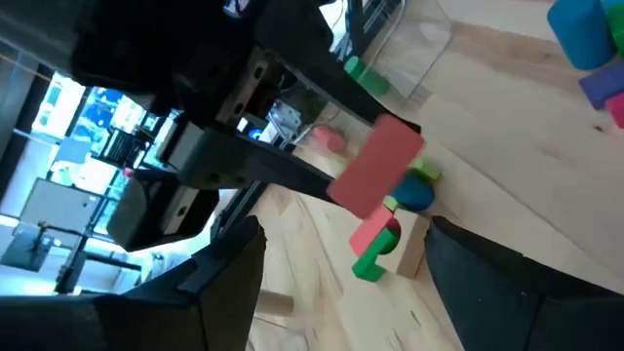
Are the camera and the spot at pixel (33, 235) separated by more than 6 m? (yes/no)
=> no
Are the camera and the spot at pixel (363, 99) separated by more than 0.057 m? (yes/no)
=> yes
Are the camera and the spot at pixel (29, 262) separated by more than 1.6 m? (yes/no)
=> yes
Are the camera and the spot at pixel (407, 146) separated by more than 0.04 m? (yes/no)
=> yes
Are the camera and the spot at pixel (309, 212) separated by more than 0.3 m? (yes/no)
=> yes
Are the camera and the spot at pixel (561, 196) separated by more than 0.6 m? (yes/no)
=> no
